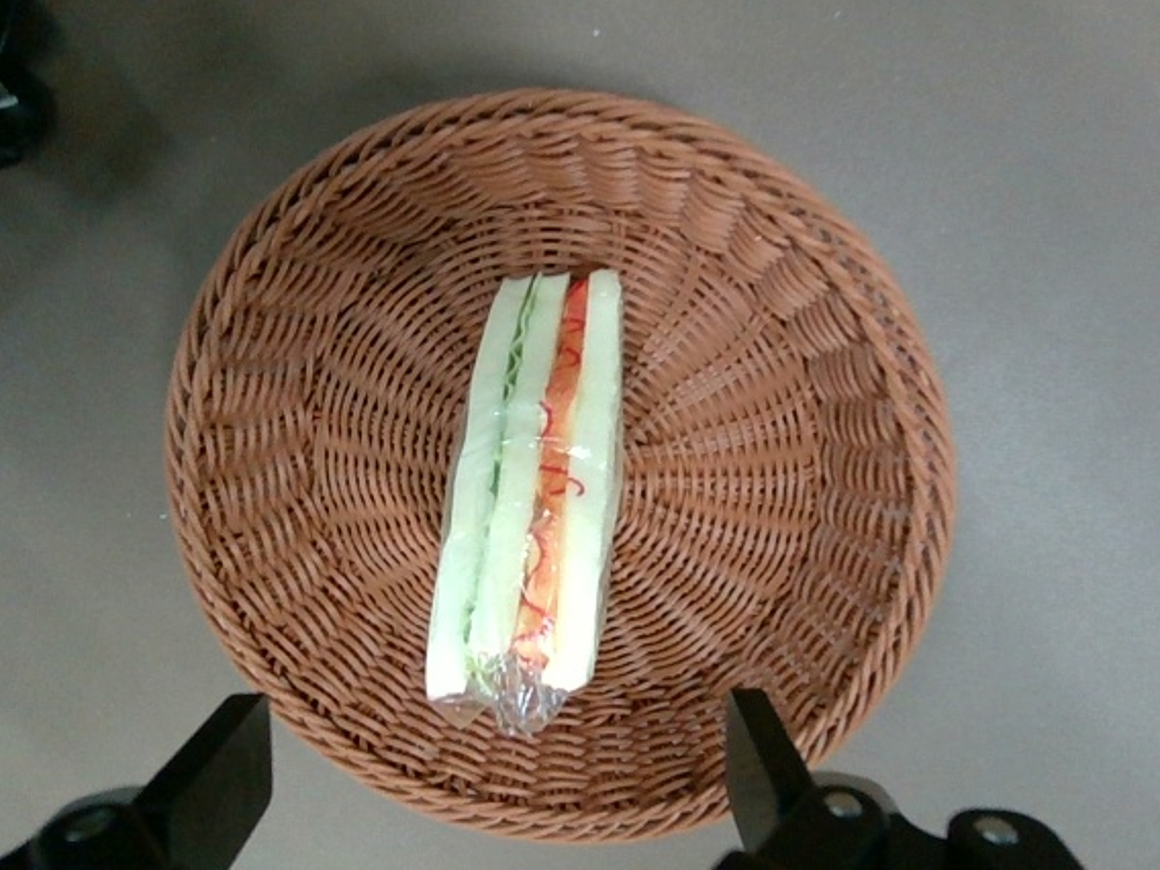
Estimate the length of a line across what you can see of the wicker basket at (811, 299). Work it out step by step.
True size ≈ 29.1 cm
Edges: (225, 647), (891, 281)
Size in the image = √((891 − 225)² + (647 − 281)²) = 760 px
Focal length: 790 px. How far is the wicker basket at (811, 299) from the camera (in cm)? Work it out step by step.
Depth = focal length × true size ÷ size in the image = 790 × 29.1 ÷ 760 = 30.2 cm
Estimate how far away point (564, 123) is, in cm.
25.8
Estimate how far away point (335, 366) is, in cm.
32.9
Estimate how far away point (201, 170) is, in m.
0.33
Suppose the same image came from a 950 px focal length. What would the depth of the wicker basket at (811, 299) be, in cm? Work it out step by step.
Depth = focal length × true size ÷ size in the image = 950 × 29.1 ÷ 760 = 36.4 cm
